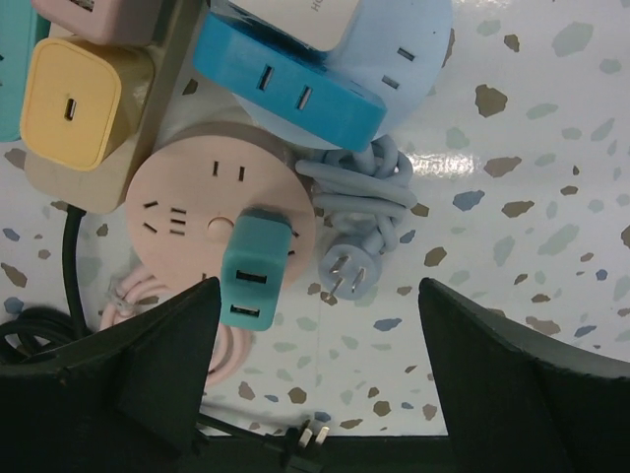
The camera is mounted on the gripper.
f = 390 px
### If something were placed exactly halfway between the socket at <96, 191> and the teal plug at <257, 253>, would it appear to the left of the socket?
no

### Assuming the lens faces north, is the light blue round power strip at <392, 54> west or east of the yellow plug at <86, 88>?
east

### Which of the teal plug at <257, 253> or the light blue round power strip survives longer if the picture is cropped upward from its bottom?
the light blue round power strip

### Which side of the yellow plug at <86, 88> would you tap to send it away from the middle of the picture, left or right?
right

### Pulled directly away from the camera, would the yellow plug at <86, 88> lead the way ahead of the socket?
no

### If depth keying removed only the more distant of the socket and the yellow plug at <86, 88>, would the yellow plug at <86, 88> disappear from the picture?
no

